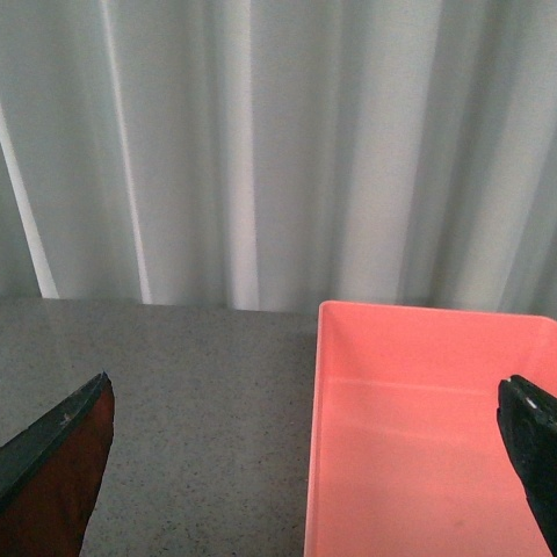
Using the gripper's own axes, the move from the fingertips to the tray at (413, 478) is 13.1 cm right, 29.4 cm down and 19.9 cm forward.
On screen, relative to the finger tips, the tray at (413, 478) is lower.
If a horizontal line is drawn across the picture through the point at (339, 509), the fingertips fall above it.
